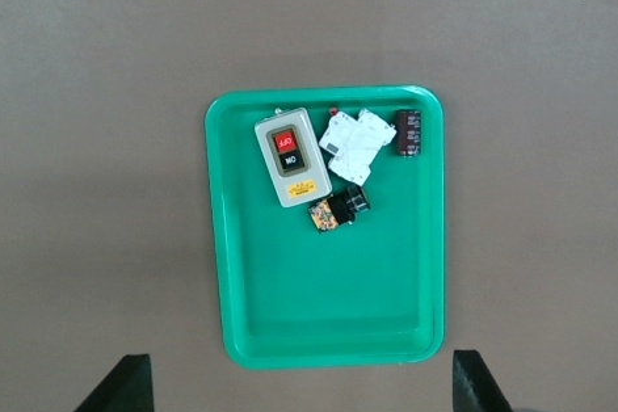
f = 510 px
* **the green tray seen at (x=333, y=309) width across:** 267 mm
